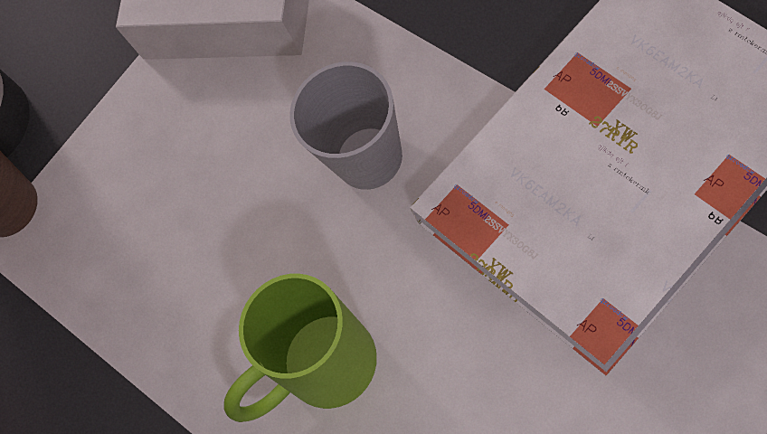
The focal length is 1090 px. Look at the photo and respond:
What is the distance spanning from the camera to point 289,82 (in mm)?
836

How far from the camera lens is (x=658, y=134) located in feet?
2.365

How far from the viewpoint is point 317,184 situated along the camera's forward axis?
0.799 meters

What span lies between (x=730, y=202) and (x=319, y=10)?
0.351 metres

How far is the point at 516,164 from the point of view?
0.735m

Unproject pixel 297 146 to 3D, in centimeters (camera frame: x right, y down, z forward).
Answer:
(-6.5, -5.3, 81.5)

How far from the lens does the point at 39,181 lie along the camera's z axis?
0.854 m

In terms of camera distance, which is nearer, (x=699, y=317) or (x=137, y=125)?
(x=699, y=317)

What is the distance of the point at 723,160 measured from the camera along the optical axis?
2.311 feet

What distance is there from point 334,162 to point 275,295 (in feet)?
0.323

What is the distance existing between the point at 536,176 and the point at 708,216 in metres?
0.114

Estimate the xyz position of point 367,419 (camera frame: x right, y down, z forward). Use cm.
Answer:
(-1.1, 13.6, 72.8)

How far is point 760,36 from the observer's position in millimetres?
730

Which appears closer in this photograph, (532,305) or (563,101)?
(532,305)

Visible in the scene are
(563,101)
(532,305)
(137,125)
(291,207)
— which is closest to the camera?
(532,305)

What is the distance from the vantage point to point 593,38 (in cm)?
75.6

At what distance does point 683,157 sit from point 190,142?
0.368 meters
